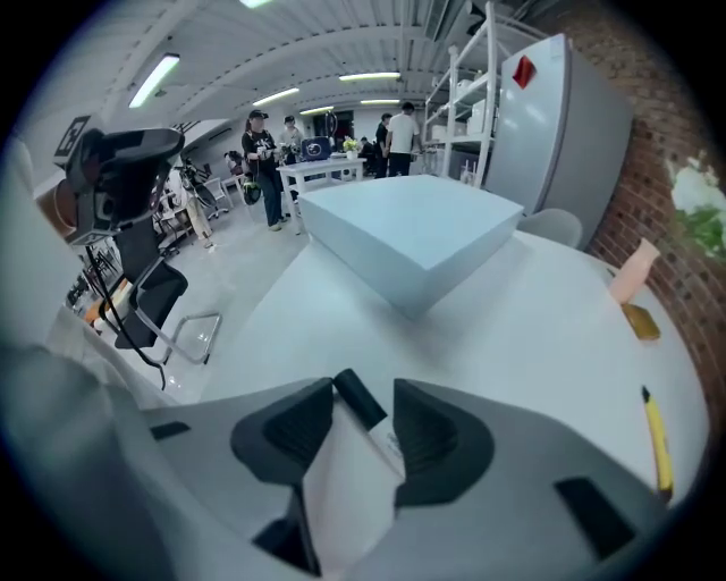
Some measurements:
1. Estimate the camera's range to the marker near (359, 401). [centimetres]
9.5 cm
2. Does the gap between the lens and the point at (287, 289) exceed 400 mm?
No
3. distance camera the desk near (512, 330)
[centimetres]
13.4 cm
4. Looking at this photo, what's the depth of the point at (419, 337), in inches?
5.4 in
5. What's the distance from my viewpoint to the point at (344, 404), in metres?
0.104 m
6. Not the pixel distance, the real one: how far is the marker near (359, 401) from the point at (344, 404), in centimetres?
1.7 cm
